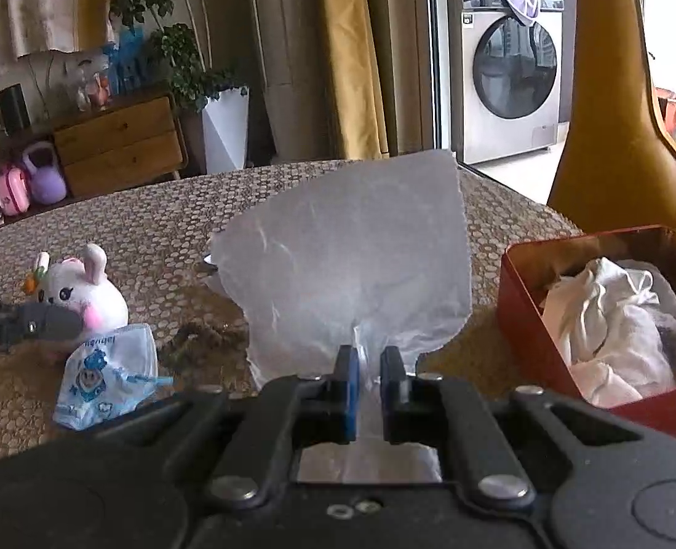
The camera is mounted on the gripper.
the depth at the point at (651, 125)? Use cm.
59.9 centimeters.
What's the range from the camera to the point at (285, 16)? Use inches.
60.7 inches.
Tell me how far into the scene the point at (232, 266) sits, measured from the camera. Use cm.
15.3 centimeters.
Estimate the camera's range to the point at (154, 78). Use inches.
68.9 inches.
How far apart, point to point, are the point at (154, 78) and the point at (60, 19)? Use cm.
52.7 centimeters.
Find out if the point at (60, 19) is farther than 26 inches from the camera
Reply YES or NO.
YES.
